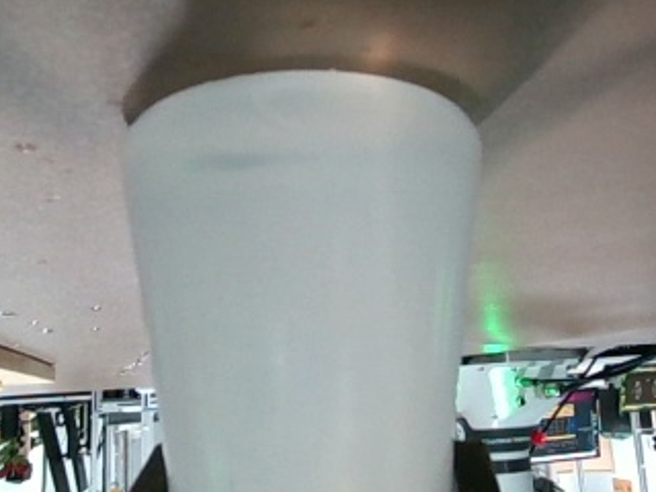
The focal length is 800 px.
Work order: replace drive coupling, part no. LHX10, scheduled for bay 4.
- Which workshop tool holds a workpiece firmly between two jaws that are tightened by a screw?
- A vise holds a workpiece that way.
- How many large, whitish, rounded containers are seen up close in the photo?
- There is one.
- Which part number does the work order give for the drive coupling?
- LHX10
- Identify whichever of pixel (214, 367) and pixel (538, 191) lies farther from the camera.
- pixel (538, 191)
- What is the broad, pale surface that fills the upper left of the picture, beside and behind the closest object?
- It is a tabletop, seen upside down.
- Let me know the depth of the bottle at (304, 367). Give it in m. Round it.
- around 0.12 metres
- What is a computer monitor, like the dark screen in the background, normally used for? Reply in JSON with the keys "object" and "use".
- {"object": "computer monitor", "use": "displaying information from a computer"}
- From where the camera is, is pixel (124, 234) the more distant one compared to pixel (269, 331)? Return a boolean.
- true
